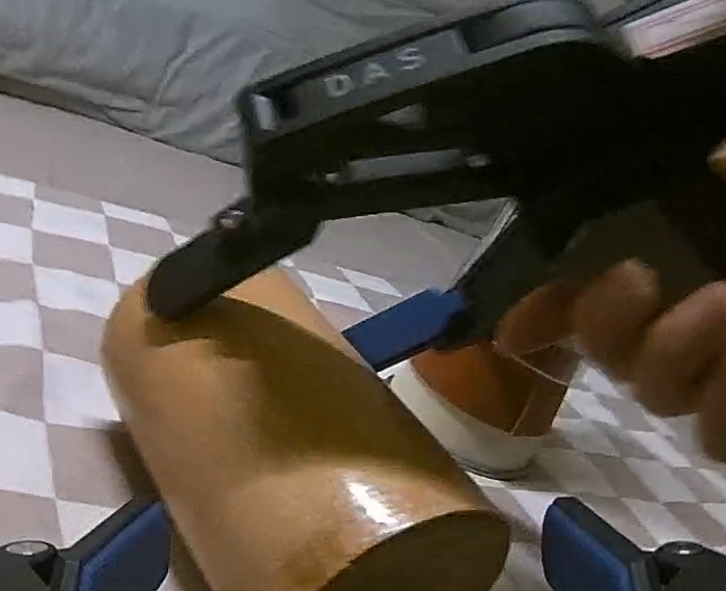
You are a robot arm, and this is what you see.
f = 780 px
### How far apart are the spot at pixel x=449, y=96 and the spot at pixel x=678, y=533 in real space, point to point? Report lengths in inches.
About 12in.

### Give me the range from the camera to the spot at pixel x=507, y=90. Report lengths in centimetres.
About 15cm.

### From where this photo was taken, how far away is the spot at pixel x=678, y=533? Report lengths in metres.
About 0.37m.

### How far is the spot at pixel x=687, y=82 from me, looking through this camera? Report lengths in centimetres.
About 16cm.

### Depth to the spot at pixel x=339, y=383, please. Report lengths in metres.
About 0.19m.

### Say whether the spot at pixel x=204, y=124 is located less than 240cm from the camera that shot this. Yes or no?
Yes.

